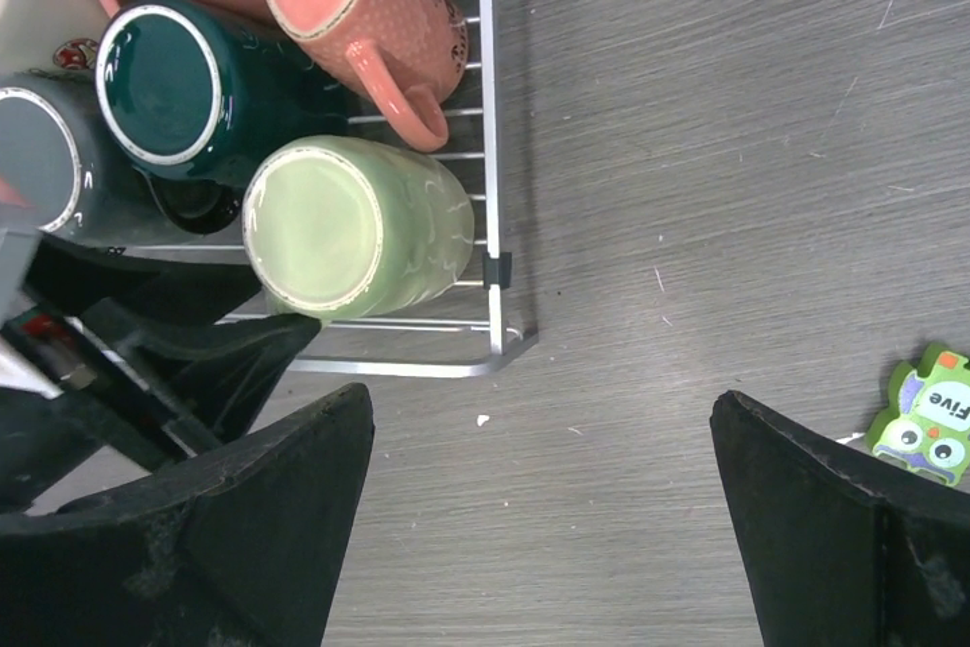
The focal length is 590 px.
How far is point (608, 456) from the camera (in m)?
0.387
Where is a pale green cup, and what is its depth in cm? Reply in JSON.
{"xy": [359, 219], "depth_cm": 24.9}
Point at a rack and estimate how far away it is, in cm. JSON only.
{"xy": [469, 155], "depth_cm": 32.3}
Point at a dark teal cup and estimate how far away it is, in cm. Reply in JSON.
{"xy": [216, 93], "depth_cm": 25.9}
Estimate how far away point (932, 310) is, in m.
0.322
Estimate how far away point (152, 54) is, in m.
0.262
